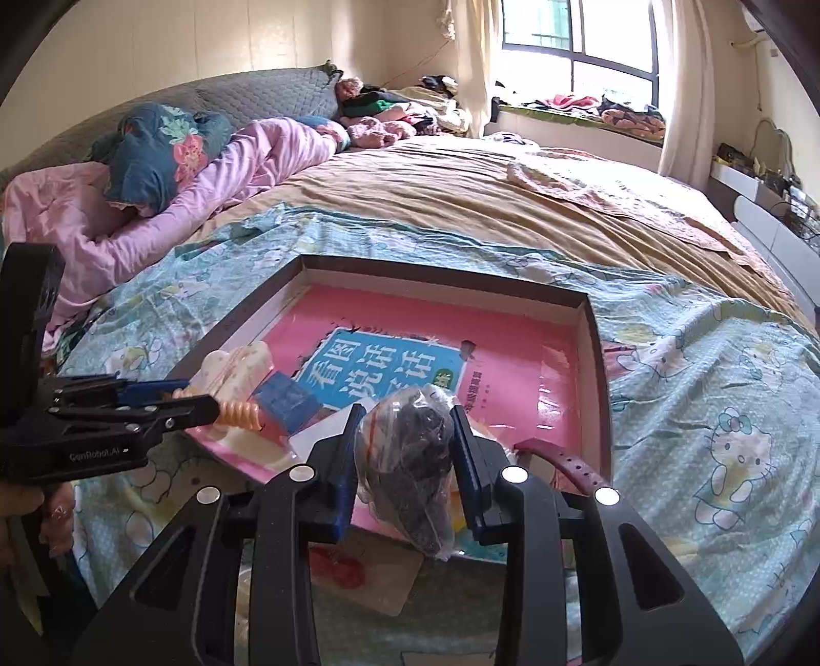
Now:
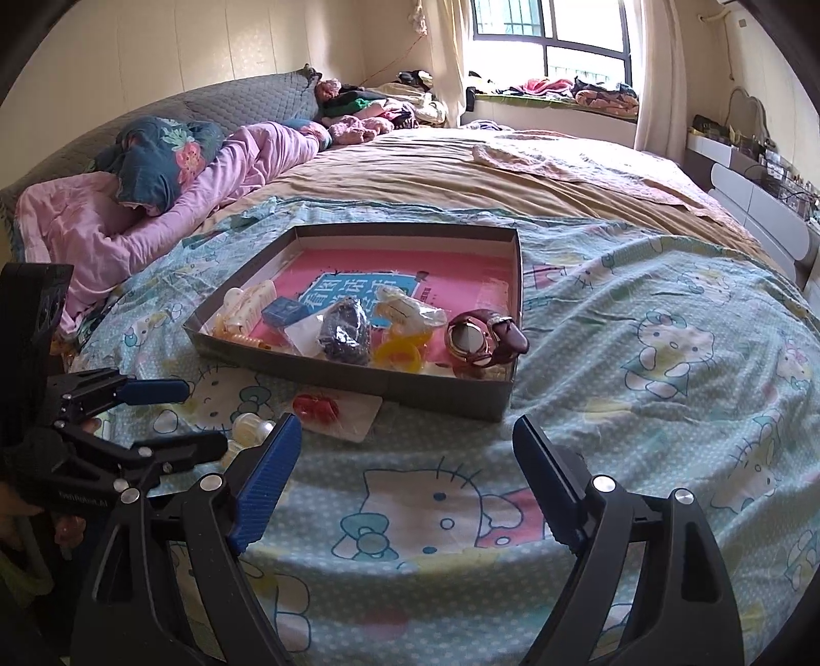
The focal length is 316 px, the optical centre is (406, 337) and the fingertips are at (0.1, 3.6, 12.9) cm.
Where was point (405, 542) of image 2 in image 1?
out of view
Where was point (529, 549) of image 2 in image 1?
out of view
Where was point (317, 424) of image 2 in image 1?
[337, 587]
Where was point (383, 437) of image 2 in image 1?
[423, 606]
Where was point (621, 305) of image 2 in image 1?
[696, 407]
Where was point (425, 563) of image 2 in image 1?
out of view
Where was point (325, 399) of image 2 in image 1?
[346, 561]
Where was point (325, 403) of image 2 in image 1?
[347, 567]
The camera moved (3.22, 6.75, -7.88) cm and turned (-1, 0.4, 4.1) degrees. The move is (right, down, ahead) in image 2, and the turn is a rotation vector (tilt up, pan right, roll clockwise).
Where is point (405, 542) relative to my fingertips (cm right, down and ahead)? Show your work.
Same point in image 1: out of view, so can't triangulate
Estimated depth ≈ 14.1 cm
Right of the camera ≈ -0.1 cm
Down from the camera ≈ 10.9 cm
Offset = (right, down, depth) - fingertips = (-0.1, 10.9, 14.1) - (0.1, 3.6, 12.9) = (-0.2, 7.3, 1.2) cm
Between the fingers? no
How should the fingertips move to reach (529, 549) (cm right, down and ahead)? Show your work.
Same point in image 1: out of view, so can't triangulate
Estimated depth ≈ 11.5 cm
Right of the camera ≈ 5.7 cm
Down from the camera ≈ 10.0 cm
Offset = (right, down, depth) - fingertips = (5.7, 10.0, 11.5) - (0.1, 3.6, 12.9) = (5.6, 6.4, -1.4) cm
Between the fingers? no
